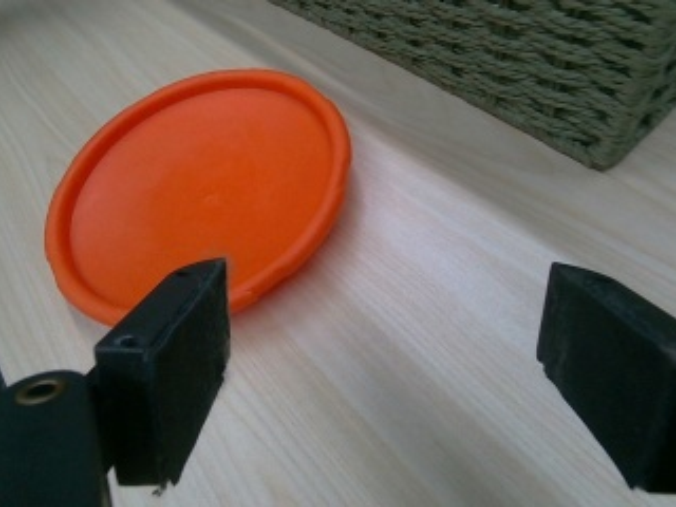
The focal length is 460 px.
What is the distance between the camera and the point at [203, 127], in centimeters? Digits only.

24.5

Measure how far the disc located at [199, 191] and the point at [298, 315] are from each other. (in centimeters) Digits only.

8.7

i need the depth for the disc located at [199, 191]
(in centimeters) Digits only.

23.0

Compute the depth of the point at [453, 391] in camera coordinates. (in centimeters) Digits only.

16.4

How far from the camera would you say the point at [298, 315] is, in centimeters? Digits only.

19.2

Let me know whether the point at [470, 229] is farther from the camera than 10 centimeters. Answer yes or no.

yes

